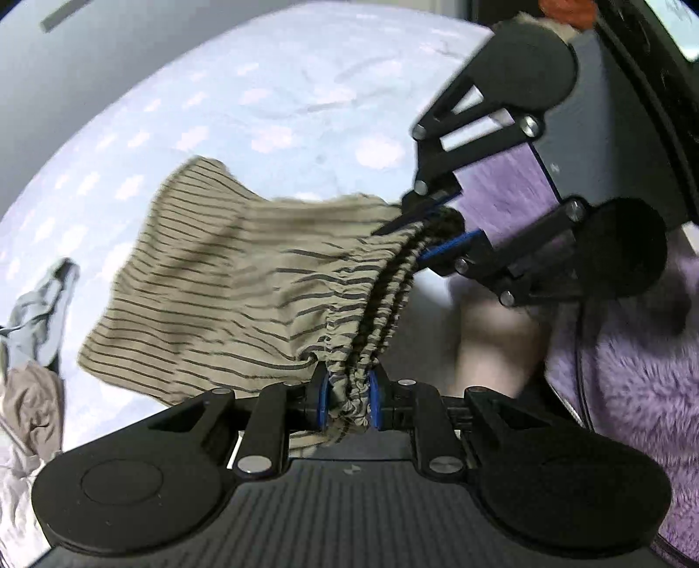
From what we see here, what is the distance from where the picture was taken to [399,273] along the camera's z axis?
0.15 meters

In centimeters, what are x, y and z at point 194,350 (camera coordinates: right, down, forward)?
(-15.4, 5.9, 28.1)

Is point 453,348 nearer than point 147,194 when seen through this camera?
Yes

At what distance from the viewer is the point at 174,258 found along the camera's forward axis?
1.042 ft

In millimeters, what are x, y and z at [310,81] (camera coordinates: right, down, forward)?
(-79, -392, 508)

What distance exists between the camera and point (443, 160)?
134 millimetres

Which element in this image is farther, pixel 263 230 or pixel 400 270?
pixel 263 230

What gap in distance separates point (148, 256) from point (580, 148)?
40.3 centimetres

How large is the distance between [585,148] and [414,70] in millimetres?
539

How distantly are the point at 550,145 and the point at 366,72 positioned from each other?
1.750 feet

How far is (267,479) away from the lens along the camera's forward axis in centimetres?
5.5

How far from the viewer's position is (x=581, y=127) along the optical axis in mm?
86

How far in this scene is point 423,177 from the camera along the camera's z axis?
0.476 ft

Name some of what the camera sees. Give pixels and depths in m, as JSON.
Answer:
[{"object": "pale sheet", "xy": [280, 109], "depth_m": 0.469}, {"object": "gathered elastic waistband", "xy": [245, 280], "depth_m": 0.298}]

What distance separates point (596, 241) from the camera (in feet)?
0.32

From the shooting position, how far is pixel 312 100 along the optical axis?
469mm

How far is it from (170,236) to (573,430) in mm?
407

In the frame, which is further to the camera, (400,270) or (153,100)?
(153,100)
